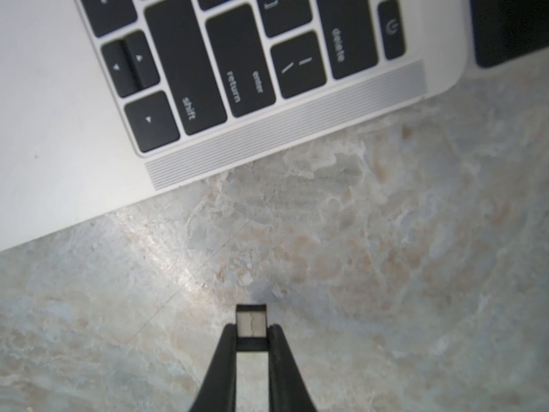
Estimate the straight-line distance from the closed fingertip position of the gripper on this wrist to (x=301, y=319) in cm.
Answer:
3.1

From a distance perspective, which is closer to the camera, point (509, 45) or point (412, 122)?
point (509, 45)

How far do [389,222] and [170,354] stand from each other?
12.5 centimetres

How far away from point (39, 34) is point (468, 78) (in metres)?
0.161

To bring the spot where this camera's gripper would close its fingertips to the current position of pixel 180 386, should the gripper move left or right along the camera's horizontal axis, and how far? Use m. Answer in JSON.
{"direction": "left", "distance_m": 0.044}

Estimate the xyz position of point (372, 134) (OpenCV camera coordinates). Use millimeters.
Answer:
(40, -28, 100)

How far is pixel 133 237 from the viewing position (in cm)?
10.0

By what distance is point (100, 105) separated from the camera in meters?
0.081

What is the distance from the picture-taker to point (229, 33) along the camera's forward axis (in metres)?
0.079

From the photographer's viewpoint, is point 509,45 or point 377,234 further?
point 377,234

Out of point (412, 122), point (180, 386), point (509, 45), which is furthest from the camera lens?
point (180, 386)

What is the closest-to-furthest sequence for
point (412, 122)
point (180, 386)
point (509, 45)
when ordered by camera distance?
point (509, 45)
point (412, 122)
point (180, 386)

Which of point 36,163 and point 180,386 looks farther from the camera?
point 180,386

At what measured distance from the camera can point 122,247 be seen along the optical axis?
100mm

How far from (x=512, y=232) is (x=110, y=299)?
0.191 m

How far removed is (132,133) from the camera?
8.4cm

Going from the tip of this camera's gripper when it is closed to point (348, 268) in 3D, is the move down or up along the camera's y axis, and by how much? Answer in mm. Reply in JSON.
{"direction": "up", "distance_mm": 23}

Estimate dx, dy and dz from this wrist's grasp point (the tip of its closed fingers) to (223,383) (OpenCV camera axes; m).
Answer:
(-0.007, -0.005, -0.032)

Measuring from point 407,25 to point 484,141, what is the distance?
0.057m

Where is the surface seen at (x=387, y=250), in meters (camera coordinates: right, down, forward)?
(0.052, 0.019, 0.113)

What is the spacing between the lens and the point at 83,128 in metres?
0.082

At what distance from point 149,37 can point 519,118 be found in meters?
0.148

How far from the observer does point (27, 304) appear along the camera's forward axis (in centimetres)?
10.2

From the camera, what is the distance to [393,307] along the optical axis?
0.121m

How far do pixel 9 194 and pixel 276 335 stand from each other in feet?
0.390

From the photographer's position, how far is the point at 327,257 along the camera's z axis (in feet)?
0.364

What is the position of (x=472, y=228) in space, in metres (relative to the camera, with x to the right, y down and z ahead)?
(0.090, 0.009, 0.114)
